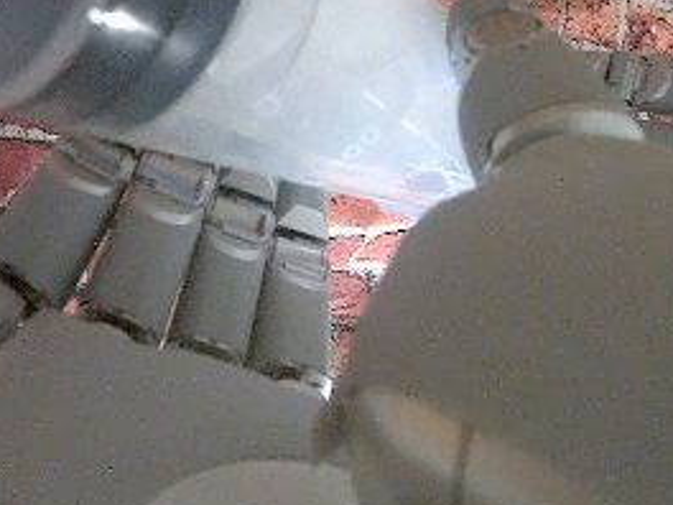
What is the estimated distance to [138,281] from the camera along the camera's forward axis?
0.100m

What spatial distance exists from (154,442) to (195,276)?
0.176 feet

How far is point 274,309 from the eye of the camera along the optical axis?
0.393ft

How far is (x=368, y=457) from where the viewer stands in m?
0.054

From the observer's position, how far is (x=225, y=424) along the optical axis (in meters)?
0.064

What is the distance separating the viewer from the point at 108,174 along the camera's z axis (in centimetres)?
10.6

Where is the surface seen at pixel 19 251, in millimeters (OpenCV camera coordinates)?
(-53, 0, 88)

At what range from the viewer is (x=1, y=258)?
85mm

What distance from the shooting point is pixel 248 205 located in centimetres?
12.6

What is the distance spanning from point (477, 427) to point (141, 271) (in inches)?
2.79

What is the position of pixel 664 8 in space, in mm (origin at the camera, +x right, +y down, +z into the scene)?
(390, -277, 753)

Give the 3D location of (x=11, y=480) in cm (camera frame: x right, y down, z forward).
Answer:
(-3.2, 2.1, 5.3)

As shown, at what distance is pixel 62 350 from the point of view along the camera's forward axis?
6.7cm

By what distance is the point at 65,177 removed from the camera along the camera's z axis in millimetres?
100
